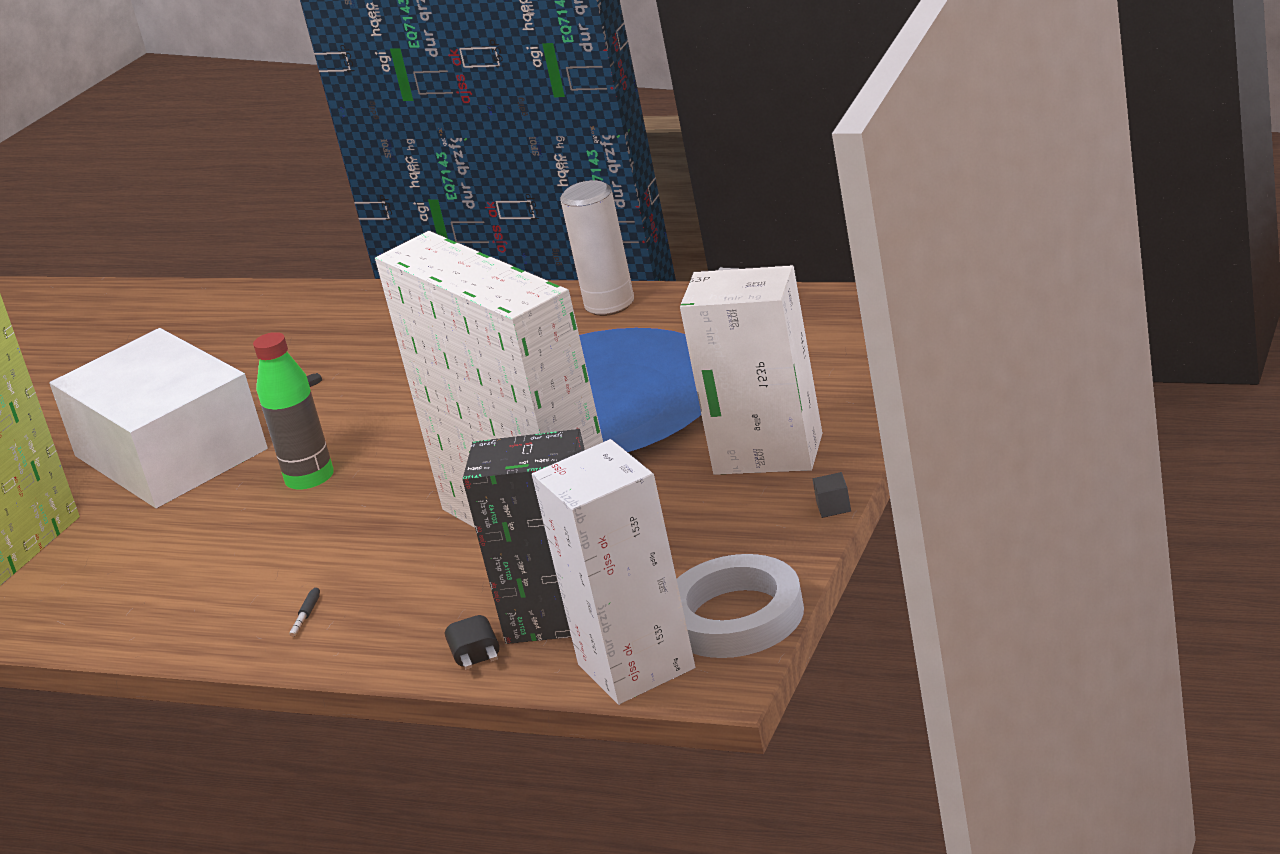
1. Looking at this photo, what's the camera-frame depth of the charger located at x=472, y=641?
6.7 ft
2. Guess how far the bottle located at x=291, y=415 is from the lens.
7.6 ft
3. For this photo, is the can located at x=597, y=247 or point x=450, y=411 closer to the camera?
Point x=450, y=411
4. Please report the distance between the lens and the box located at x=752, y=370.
7.1 ft
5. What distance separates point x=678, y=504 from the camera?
7.2 ft
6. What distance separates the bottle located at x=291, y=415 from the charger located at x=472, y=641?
1.3 ft
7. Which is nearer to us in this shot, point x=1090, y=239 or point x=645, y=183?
Point x=1090, y=239
